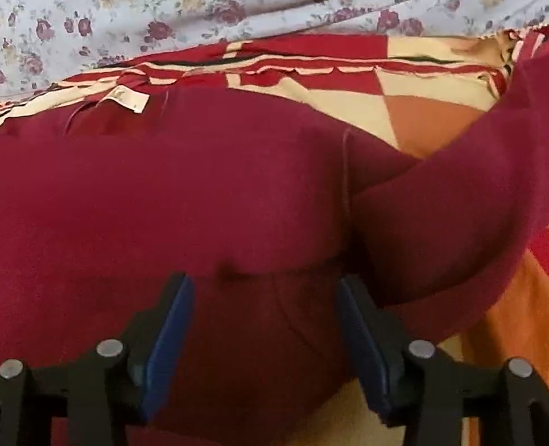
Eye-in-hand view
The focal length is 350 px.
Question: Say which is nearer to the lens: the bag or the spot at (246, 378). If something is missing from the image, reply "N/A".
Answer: N/A

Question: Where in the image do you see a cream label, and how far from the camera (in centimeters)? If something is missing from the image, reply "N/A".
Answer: (125, 98), 26.0cm

